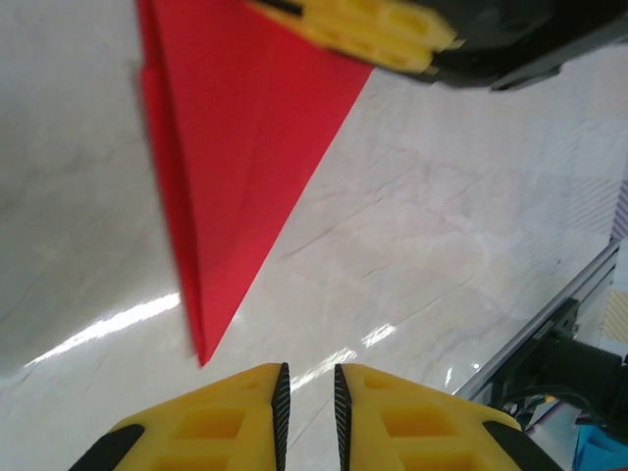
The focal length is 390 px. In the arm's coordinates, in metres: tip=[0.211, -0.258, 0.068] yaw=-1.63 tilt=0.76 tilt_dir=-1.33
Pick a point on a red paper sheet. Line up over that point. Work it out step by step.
Red paper sheet: pixel (235, 147)
Where the gripper would land: (206, 313)
Offset right in the image ≈ 0.014 m
Offset up in the image ≈ 0.055 m
Image right, in the arm's axes = (cos(yaw), sin(yaw)) = (cos(-1.63), sin(-1.63)) = (-0.059, -0.998)
Image up, in the arm's axes = (-sin(yaw), cos(yaw)) = (0.998, -0.059)
Move = offset right × image right + offset up × image up = 0.014 × (-0.059, -0.998) + 0.055 × (0.998, -0.059) = (0.054, -0.017) m
Goal = tip + move = (0.211, -0.258) + (0.054, -0.017) = (0.265, -0.275) m
Distance to move = √(0.054² + (-0.017)²) = 0.057 m
Lined up to begin with (within 0.02 m)? 0.057 ≥ 0.02, so no
